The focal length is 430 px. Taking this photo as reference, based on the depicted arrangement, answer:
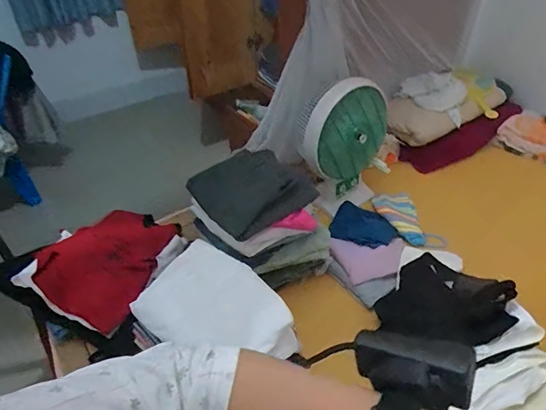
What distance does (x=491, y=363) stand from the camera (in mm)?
898

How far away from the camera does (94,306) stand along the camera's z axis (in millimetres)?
1063

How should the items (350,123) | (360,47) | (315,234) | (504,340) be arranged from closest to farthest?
1. (504,340)
2. (315,234)
3. (350,123)
4. (360,47)

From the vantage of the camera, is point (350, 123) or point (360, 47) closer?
point (350, 123)

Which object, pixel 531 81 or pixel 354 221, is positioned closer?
pixel 354 221

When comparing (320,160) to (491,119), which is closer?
(320,160)

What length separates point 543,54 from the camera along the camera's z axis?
149.8 cm

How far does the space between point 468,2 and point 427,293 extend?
3.894 feet

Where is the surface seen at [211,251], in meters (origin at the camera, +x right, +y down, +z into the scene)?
(-0.122, 0.091, 0.845)

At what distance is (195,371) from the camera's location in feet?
0.895

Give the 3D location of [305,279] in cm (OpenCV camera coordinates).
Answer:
(8.6, 19.6, 112.4)

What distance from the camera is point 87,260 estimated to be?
108.1cm

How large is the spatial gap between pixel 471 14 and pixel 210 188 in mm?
1307

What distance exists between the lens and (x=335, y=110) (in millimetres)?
1168

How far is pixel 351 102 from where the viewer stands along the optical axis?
1170 mm

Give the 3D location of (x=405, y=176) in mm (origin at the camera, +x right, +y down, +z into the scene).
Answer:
(468, -100, 1516)

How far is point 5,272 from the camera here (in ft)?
3.342

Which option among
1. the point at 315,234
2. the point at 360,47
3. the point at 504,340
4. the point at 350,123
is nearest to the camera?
the point at 504,340

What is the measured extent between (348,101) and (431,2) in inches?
25.06

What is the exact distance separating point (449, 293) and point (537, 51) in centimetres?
103.0

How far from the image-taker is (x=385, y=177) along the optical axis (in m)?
1.517

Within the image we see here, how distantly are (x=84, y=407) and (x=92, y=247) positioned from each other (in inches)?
37.27

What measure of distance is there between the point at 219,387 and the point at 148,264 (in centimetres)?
89.0
